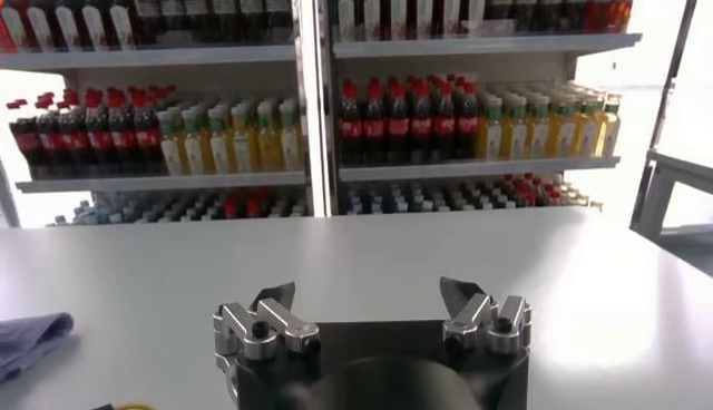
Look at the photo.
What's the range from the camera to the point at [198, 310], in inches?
15.6 in

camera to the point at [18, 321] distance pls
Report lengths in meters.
0.354 m

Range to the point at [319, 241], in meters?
0.540 m

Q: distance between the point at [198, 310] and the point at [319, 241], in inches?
7.7 in

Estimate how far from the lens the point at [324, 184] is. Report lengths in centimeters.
104.5 cm

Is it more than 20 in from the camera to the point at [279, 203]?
yep

